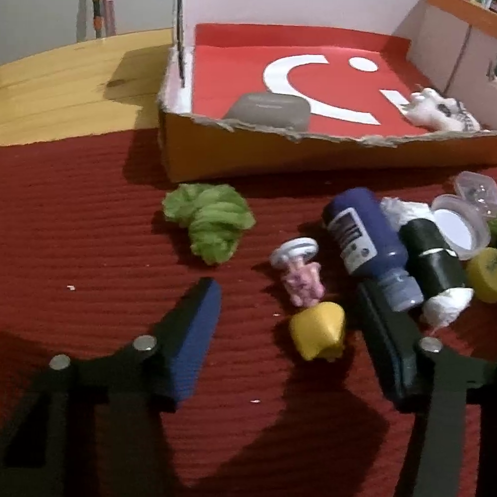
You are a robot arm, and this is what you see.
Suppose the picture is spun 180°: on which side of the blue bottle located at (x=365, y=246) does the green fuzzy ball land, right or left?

right

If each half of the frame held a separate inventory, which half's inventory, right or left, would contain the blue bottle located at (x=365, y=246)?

right

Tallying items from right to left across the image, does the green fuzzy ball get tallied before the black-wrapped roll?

no

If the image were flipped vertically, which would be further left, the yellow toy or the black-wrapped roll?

the yellow toy

